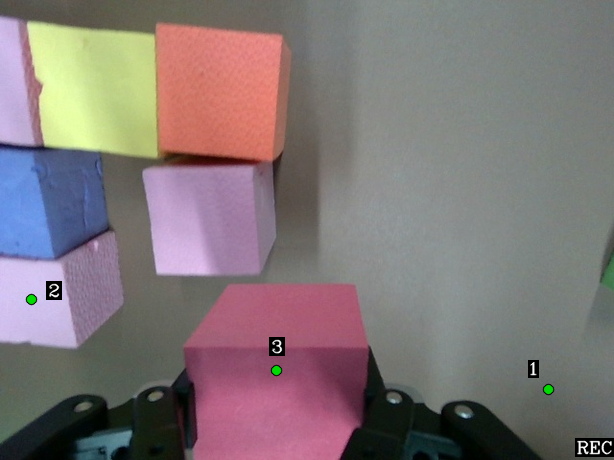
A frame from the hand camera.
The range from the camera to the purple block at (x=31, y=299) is 0.223 m.
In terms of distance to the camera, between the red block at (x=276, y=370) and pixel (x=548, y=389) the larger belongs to pixel (x=548, y=389).
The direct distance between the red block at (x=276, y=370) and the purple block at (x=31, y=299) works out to 0.187 m.
